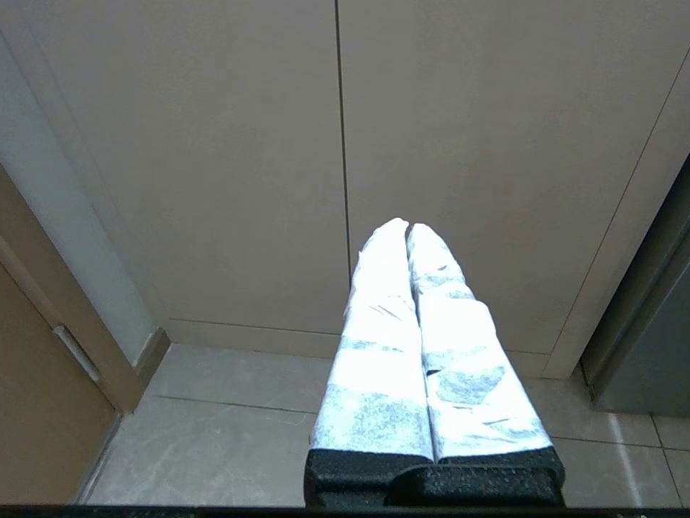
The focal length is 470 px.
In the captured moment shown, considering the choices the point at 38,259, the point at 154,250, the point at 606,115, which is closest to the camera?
the point at 606,115

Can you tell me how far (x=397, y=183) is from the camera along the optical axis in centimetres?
81.0

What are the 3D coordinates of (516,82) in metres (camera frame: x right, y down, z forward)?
(0.245, -0.252, 0.657)

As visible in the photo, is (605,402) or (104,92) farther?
(605,402)

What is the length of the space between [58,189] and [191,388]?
57.4 cm

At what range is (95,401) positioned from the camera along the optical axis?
3.447 feet

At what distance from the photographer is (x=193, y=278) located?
3.569ft

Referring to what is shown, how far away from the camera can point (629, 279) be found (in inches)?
34.35

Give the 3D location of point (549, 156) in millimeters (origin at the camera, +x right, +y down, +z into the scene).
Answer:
(324, -162, 725)

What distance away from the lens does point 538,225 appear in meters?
0.819

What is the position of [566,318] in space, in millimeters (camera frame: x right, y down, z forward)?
(470, 126, 967)

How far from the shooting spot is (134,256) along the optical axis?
1.068 metres

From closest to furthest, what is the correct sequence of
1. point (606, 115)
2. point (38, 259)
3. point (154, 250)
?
point (606, 115), point (38, 259), point (154, 250)

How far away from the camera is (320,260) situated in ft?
3.200

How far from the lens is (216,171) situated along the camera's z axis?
33.88 inches

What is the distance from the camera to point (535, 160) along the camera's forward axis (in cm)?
73.3

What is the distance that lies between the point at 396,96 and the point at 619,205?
418 mm

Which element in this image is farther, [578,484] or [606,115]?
[578,484]

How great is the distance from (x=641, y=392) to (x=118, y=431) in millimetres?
1190

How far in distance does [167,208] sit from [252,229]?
174 mm

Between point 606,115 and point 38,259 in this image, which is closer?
point 606,115

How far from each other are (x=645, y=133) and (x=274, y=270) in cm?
72.4

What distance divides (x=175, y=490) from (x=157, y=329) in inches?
16.42
